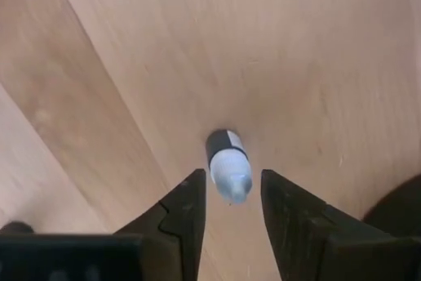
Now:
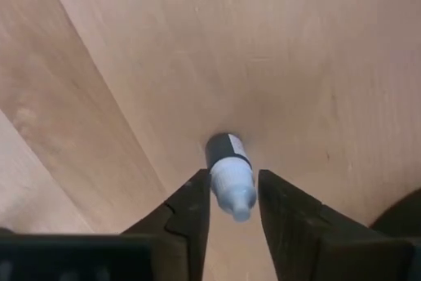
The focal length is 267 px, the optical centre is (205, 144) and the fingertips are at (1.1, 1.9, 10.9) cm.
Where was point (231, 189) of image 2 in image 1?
[228, 176]
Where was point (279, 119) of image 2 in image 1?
[273, 116]
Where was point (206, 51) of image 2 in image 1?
[205, 55]
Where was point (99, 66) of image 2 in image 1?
[110, 72]
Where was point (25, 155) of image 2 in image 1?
[42, 153]
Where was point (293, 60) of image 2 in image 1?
[284, 63]
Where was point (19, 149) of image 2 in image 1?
[36, 147]
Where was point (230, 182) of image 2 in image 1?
[227, 170]
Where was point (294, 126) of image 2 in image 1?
[287, 122]
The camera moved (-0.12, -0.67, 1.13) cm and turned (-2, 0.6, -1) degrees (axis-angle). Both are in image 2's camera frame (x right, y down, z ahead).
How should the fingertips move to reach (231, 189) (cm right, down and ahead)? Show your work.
Match in image 1: (228, 176)
Lens distortion: small
With the camera's turn undone = (228, 176) rotated by (2, -0.6, 1) degrees = (225, 167)
Disparity in y = 167 - 189 = -22 px
Pixels from centre = 167 - 144 = 23 px
Depth = (focal length * move down - pixels from centre * move ahead) / disparity = (267 * (-0.67) - 23 * 1.13) / (-22) = (-178.89 - 25.99) / (-22) = -204.88 / (-22) = 9.3 cm
Right of the camera = (x - centre x) * depth / focal length = (231 - 205) * 9.3 / 267 = 0.9 cm
Down from the camera = (y - centre y) * depth / focal length = (189 - 144) * 9.3 / 267 = 1.6 cm
From the fingertips = (right, down, depth) - fingertips = (0.9, 1.6, 9.3) - (1.1, 1.9, 10.9) = (-0.2, -0.3, -1.6) cm
Between the fingers? yes
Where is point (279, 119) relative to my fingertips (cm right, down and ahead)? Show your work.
Match in image 1: (273, 116)
Lens distortion: small
With the camera's turn undone = (273, 116) rotated by (2, -0.6, 1) degrees = (271, 108)
Disparity in y = 108 - 119 = -11 px
Pixels from centre = 108 - 144 = -36 px
Depth = (focal length * move down - pixels from centre * move ahead) / disparity = (267 * (-0.67) - (-36) * 1.13) / (-11) = (-178.89 - (-40.68)) / (-11) = -138.21 / (-11) = 12.6 cm
Right of the camera = (x - centre x) * depth / focal length = (279 - 205) * 12.6 / 267 = 3.5 cm
Down from the camera = (y - centre y) * depth / focal length = (119 - 144) * 12.6 / 267 = -1.2 cm
From the fingertips = (right, down, depth) - fingertips = (3.5, -1.2, 12.6) - (1.1, 1.9, 10.9) = (2.4, -3.1, 1.7) cm
Between the fingers? no
